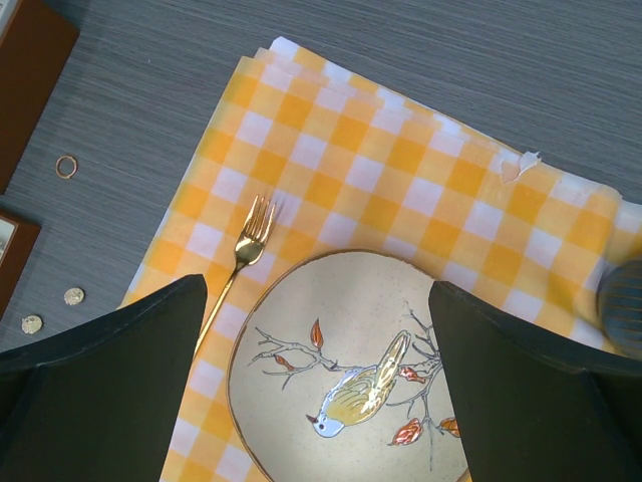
between the brown jewelry box @ <23, 231> and the bird plate @ <337, 389>, the one closer to the fingertips is the bird plate.
The photo shows the brown jewelry box @ <23, 231>, relative to the orange check cloth @ <364, 168>, on the left.
The vertical direction in the picture that takes the orange check cloth @ <364, 168> to the bird plate @ <337, 389> is down.
